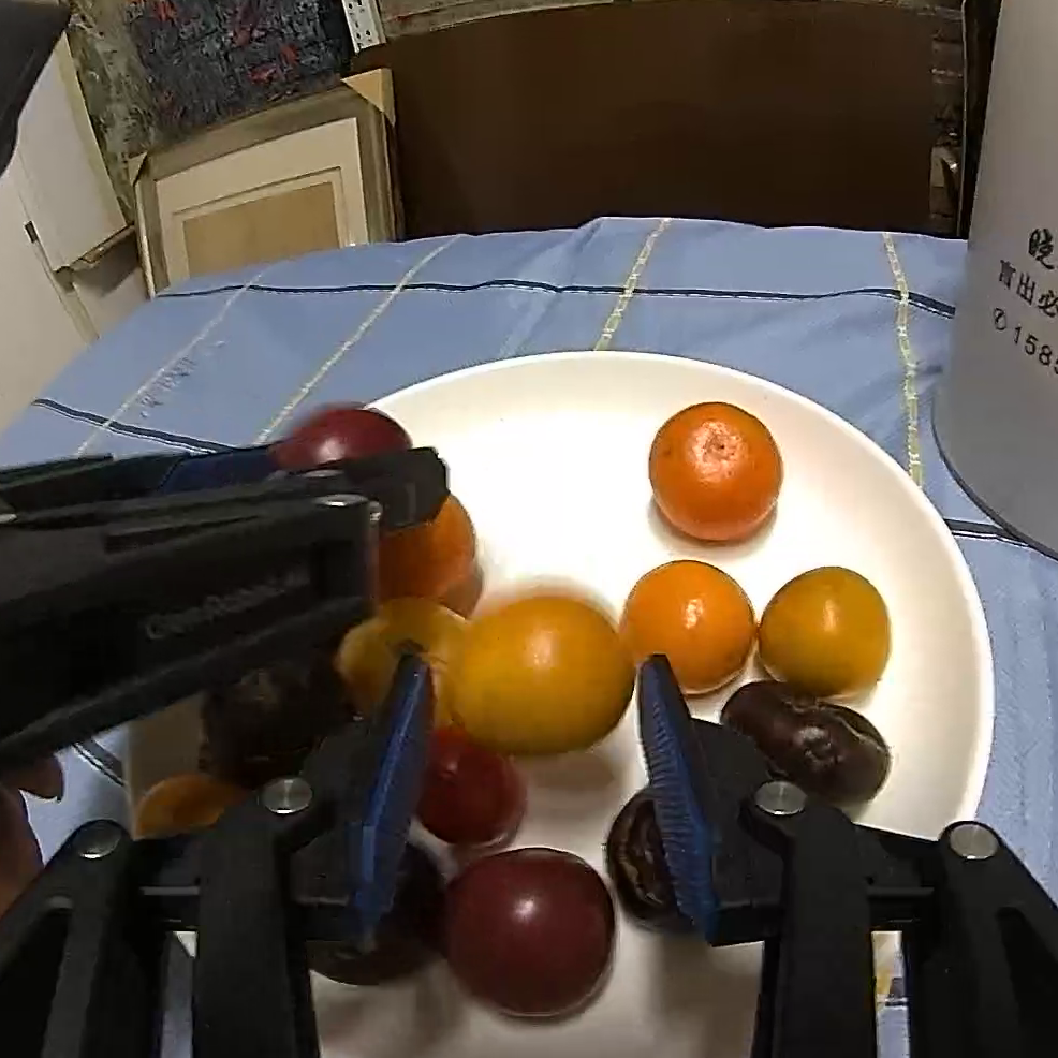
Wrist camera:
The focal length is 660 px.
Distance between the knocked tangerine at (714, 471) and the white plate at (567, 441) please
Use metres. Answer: About 0.075 metres.
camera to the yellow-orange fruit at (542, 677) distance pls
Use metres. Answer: About 0.111 metres.
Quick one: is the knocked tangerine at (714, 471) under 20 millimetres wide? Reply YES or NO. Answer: NO.
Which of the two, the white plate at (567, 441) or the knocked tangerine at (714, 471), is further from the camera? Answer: The white plate.
